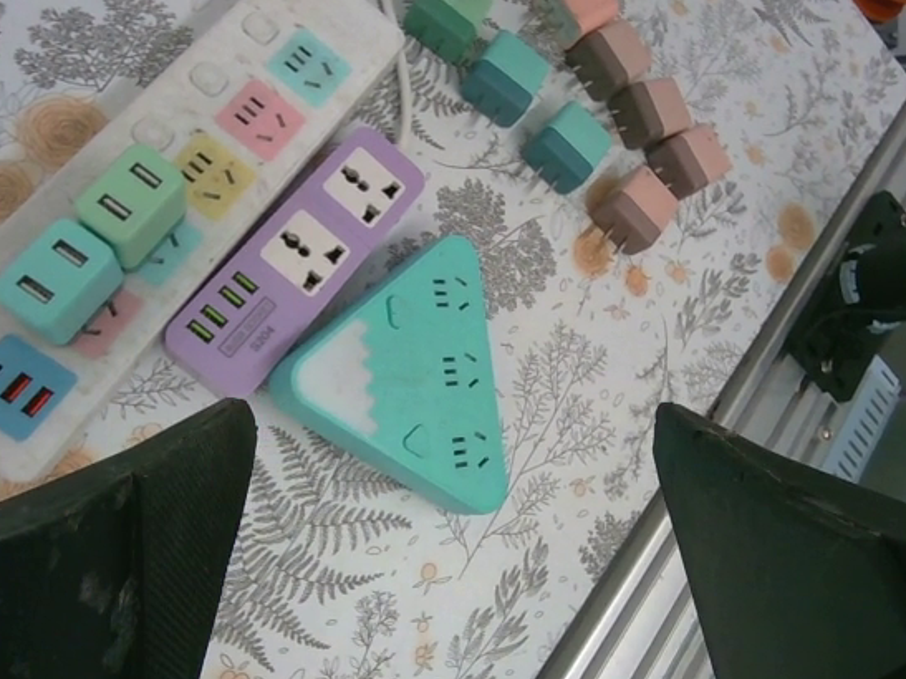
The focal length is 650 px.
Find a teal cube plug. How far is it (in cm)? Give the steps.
Pixel: (53, 280)
Endpoints: (24, 322), (98, 237)
Span in pixels = sqrt((98 - 24)**2 + (322 - 237)**2) = 113 px
Real span ~ 4.1 cm
Distance from the camera = focal length * real span / span in pixels = 650 * 4.1 / 113 = 23.6 cm
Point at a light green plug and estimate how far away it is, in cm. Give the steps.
Pixel: (130, 204)
Endpoints: (103, 237), (175, 166)
Span in pixels = sqrt((175 - 103)**2 + (237 - 166)**2) = 101 px
Real span ~ 4.0 cm
Distance from the camera = focal length * real span / span in pixels = 650 * 4.0 / 101 = 25.7 cm
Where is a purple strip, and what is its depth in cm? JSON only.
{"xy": [295, 257], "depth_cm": 32.2}
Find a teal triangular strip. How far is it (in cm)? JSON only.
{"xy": [421, 371], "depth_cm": 32.9}
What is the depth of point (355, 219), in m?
0.338
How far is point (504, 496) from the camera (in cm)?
34.8
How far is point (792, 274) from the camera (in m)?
0.506
